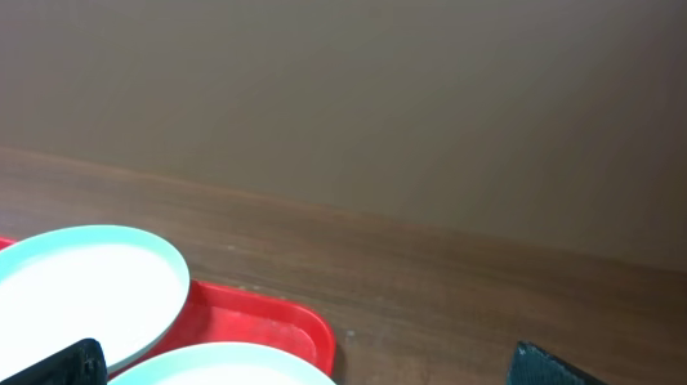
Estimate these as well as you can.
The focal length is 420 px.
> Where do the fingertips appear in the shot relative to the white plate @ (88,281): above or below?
below
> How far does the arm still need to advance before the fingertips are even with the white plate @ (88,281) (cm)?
25.3 cm
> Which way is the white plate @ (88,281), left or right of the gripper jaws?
left
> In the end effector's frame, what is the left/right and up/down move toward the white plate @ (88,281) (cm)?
20.7 cm left, 15.5 cm down
